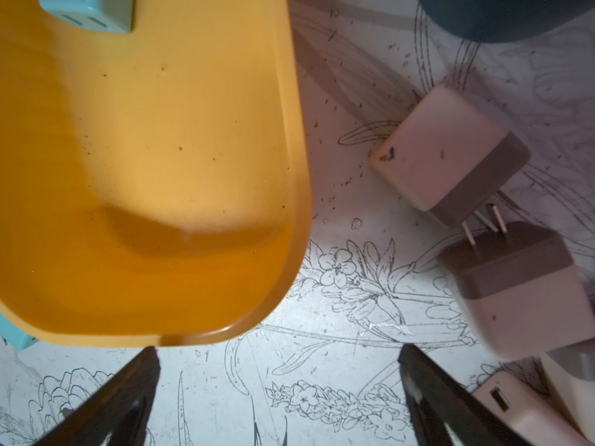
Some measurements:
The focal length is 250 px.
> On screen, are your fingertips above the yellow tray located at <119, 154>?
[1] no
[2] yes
[1]
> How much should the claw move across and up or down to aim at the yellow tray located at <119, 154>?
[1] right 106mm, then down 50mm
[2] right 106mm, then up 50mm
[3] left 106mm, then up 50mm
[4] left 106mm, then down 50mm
[3]
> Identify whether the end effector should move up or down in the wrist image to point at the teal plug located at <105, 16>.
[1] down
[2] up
[2]
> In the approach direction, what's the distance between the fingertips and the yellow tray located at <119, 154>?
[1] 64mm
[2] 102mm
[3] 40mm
[2]
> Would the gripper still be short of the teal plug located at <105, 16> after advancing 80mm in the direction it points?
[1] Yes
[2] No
[1]
